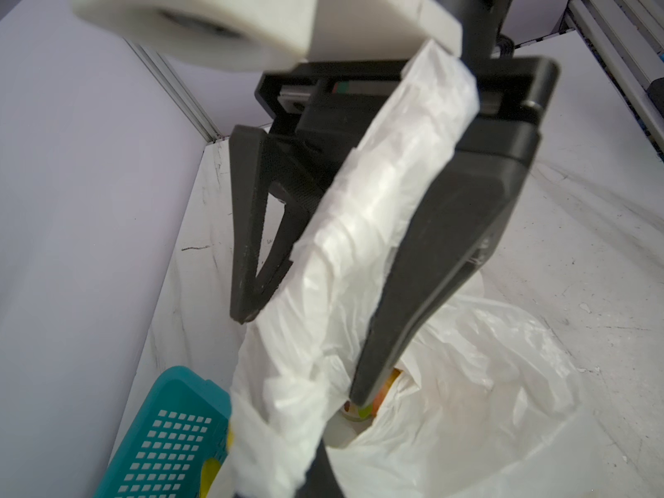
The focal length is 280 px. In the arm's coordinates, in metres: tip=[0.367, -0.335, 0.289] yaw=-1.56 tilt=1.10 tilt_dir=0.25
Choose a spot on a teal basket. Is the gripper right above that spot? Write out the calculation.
Teal basket: at (175, 436)
Where the gripper would land: (288, 407)
Gap right in the image ~ -0.245 m
Gap up in the image ~ -0.001 m
Image right, in the arm's axes = (cos(yaw), sin(yaw)) = (cos(-1.56), sin(-1.56)) = (0.011, -1.000)
Image up, in the arm's axes = (-sin(yaw), cos(yaw)) = (1.000, 0.011)
Move = gap right * image right + gap up * image up = -0.245 * (0.011, -1.000) + (-0.001) * (1.000, 0.011) = (-0.004, 0.245) m
Goal = tip + move = (0.367, -0.335) + (-0.004, 0.245) = (0.363, -0.090) m
Length of the move = sqrt((-0.004)**2 + 0.245**2) = 0.245 m
Lined up (within 0.02 m)? 0.245 >= 0.02, so no
